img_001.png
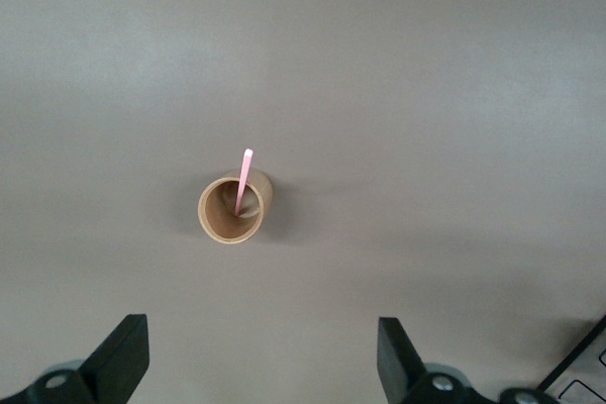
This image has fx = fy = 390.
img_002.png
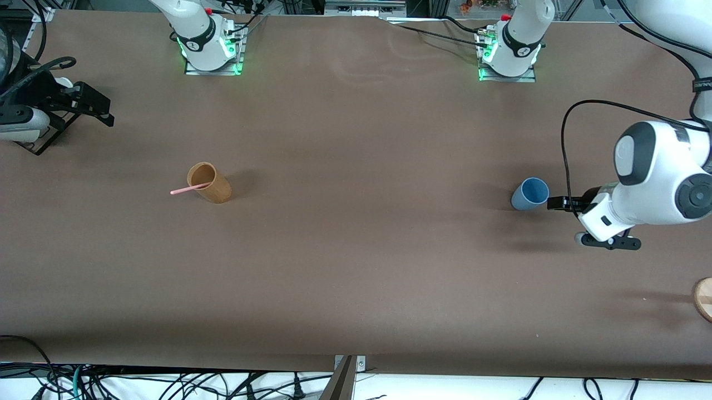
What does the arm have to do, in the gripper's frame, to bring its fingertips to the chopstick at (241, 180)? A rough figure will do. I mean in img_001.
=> 2 inches left, 1 inch up and 11 inches forward to get there.
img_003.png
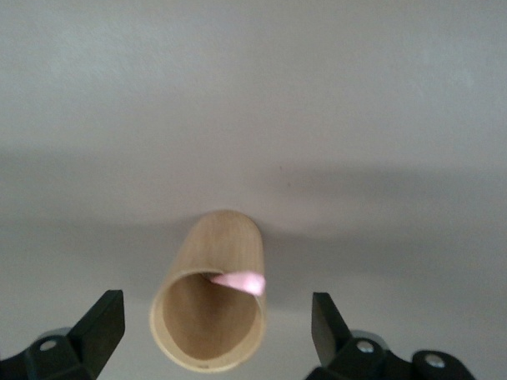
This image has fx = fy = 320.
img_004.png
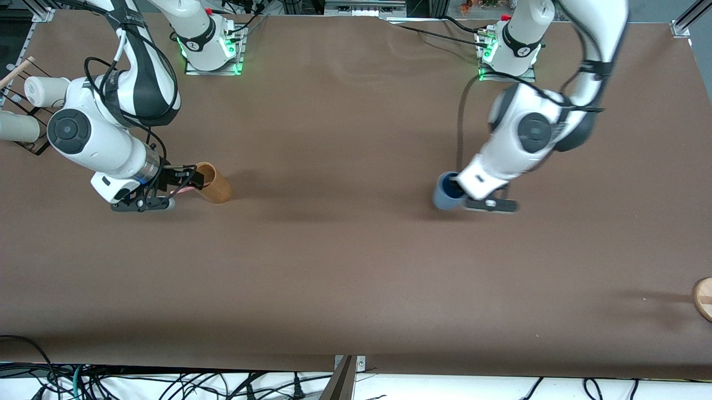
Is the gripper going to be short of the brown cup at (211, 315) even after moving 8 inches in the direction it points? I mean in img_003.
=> no
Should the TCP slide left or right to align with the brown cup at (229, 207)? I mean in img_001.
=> Easy: left.
